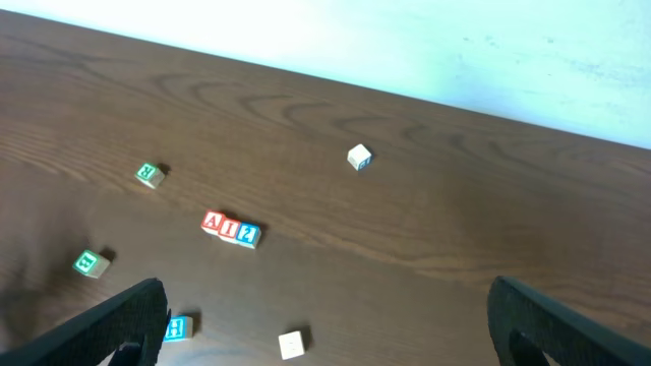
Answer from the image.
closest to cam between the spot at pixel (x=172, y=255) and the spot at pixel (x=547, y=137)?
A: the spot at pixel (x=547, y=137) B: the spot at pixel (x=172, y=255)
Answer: B: the spot at pixel (x=172, y=255)
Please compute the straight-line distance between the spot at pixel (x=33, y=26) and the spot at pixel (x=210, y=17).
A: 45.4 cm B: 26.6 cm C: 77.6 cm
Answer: A: 45.4 cm
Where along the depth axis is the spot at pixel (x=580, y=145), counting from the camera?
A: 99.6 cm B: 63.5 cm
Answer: B: 63.5 cm
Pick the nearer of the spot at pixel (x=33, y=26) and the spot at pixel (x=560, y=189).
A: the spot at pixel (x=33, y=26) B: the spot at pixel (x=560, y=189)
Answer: B: the spot at pixel (x=560, y=189)
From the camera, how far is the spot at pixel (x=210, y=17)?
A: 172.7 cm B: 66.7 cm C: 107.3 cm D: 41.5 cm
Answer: B: 66.7 cm
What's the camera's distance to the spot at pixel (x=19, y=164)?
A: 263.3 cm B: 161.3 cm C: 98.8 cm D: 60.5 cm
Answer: D: 60.5 cm
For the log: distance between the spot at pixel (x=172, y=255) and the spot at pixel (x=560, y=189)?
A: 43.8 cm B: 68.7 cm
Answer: B: 68.7 cm
